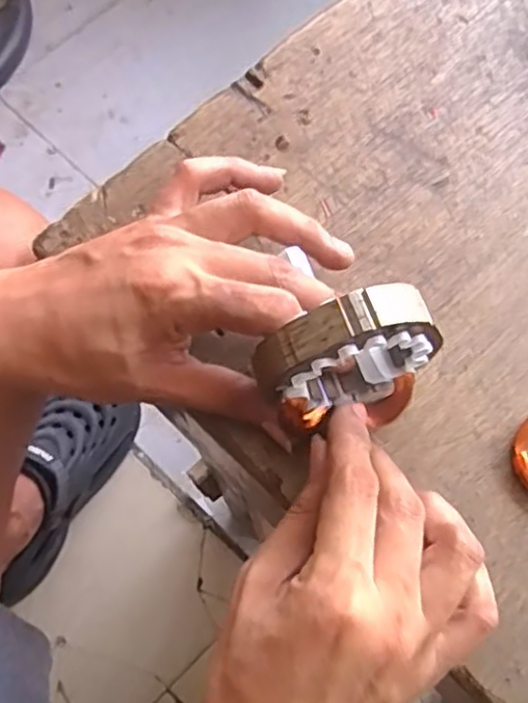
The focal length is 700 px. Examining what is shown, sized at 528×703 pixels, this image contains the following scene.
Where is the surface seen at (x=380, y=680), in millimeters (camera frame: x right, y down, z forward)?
(41, 116, 233)

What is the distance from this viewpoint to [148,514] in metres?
0.802

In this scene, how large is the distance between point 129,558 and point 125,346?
55.9 cm

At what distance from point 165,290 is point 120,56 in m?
1.169

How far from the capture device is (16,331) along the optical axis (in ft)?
0.984

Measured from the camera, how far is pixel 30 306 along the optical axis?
30.2cm

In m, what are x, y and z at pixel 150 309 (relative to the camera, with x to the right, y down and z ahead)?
(-0.043, -0.015, 0.283)

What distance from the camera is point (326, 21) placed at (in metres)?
0.406

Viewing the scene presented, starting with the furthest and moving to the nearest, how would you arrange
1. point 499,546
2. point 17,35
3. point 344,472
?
point 17,35, point 499,546, point 344,472

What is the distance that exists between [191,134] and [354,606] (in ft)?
0.848

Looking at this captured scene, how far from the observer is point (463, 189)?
360mm

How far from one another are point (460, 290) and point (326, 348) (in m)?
0.116

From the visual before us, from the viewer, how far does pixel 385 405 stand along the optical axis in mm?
303

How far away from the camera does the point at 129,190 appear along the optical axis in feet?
1.224

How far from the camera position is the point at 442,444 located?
307 millimetres

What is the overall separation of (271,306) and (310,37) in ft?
0.649

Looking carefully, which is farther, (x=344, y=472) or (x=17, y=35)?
(x=17, y=35)

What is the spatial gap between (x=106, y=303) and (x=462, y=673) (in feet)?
0.683

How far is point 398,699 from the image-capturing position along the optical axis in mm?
246

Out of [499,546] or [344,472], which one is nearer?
[344,472]

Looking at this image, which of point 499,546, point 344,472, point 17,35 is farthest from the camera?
point 17,35

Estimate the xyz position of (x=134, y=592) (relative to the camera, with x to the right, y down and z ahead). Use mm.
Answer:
(-141, 270, 770)
